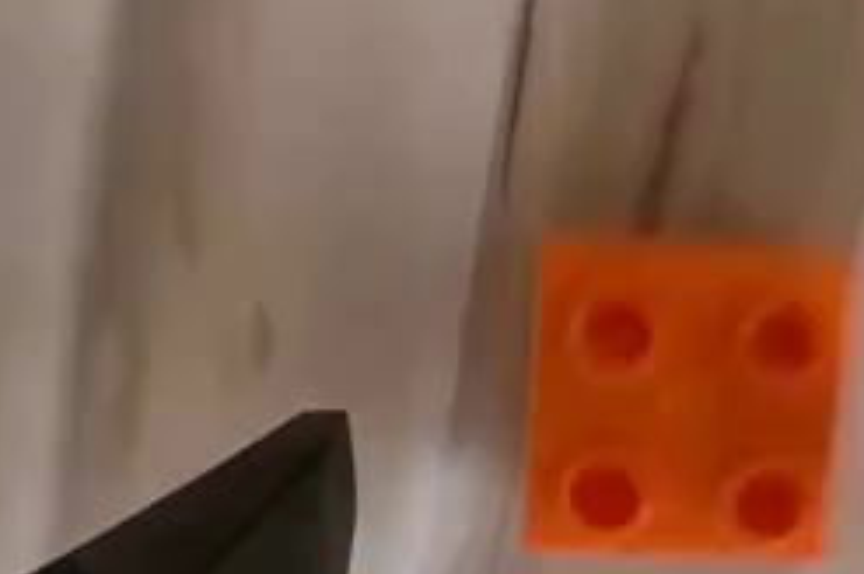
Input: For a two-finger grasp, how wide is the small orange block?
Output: 3.0 centimeters.
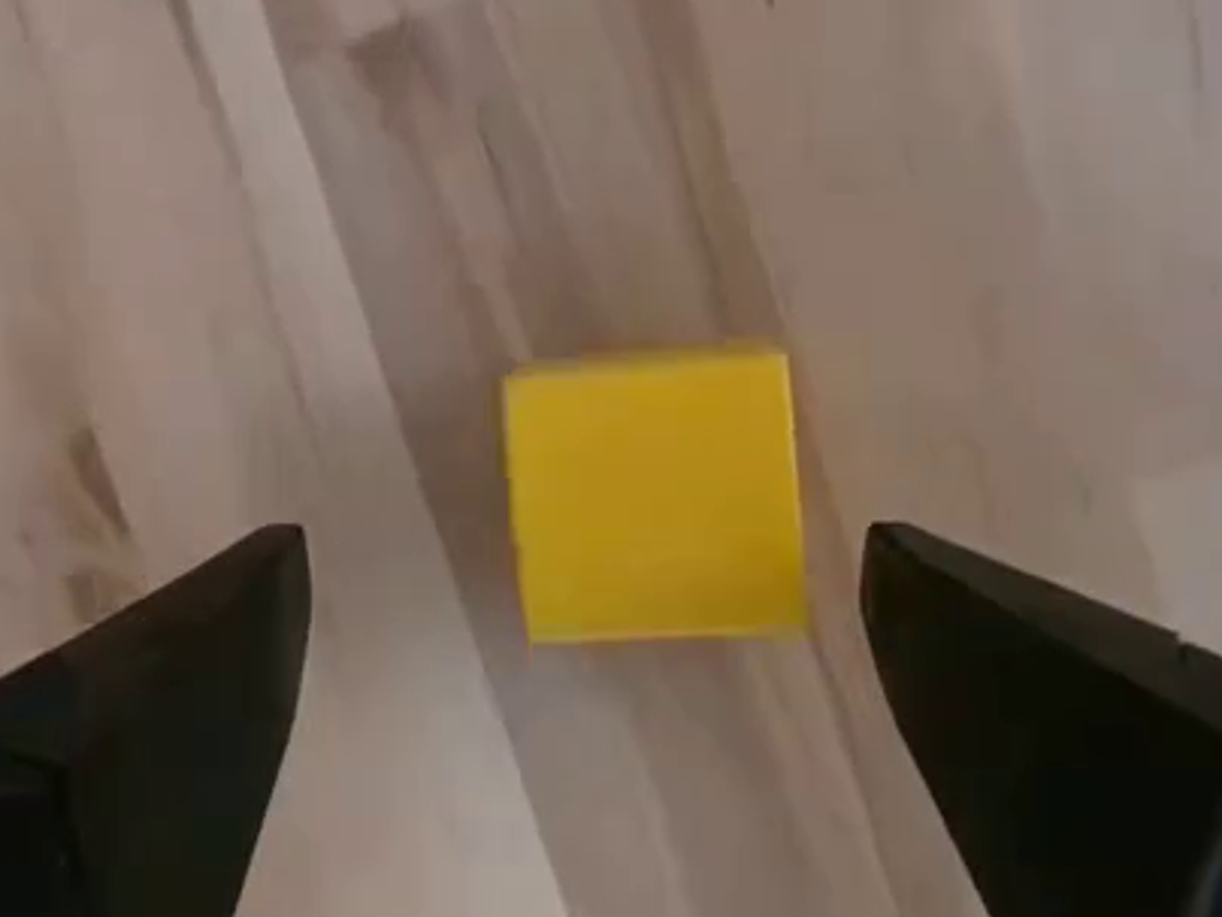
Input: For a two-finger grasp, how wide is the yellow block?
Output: 3.0 centimeters.
